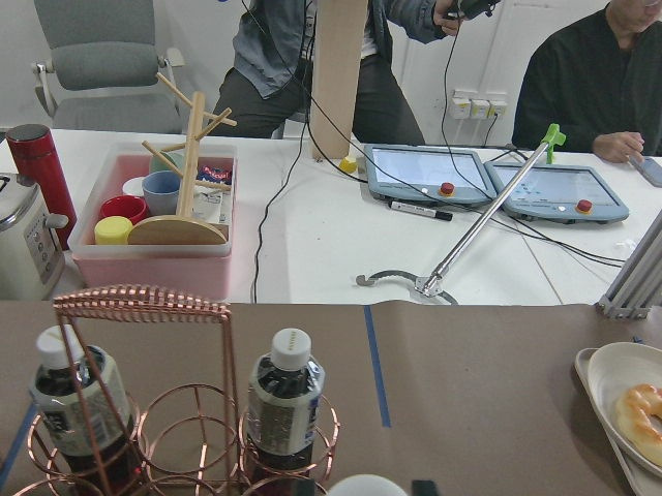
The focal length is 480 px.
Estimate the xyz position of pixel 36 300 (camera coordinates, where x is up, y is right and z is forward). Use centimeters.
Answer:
(-7.6, -45.6, 74.2)

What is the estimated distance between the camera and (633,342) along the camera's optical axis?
0.694 metres

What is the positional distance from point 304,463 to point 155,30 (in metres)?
2.246

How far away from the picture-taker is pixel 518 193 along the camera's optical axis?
1.129 m

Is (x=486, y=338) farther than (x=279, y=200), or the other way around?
(x=279, y=200)

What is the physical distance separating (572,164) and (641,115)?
1.269 feet

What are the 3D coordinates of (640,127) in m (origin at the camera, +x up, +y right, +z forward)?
(0.381, 0.955, 1.480)

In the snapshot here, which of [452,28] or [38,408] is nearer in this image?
[38,408]

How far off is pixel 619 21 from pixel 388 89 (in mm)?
688

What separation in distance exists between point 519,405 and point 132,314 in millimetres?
511

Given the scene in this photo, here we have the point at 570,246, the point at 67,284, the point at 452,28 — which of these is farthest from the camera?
the point at 452,28

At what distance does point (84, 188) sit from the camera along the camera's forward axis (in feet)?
3.377

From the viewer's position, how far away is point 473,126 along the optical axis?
2.656m

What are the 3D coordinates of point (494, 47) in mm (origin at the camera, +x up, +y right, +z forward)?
(1019, 816, 2400)

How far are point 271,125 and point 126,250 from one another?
2.520ft

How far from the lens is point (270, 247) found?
37.05 inches

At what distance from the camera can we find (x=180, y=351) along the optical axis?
2.014 feet

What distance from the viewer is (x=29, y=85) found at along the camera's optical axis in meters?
2.275

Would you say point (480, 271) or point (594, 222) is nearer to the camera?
point (480, 271)

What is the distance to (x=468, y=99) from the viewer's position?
2542 mm

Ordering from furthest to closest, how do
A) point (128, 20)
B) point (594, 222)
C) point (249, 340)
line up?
point (128, 20), point (594, 222), point (249, 340)

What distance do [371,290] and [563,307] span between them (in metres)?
0.314

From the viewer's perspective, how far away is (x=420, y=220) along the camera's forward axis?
1.057 meters
